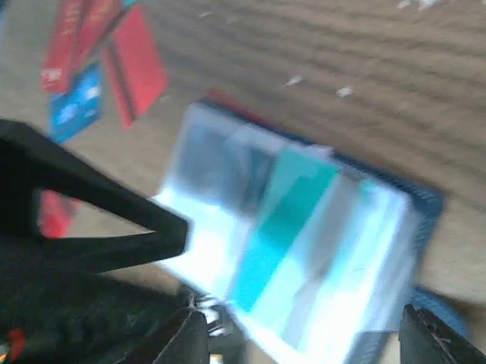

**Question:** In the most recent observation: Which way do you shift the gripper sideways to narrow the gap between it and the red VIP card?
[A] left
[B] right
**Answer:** [A] left

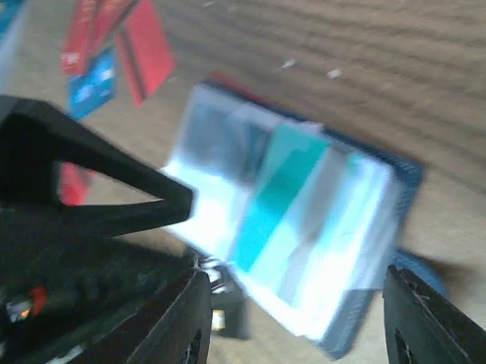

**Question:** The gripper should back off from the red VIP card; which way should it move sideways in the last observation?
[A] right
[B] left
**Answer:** [A] right

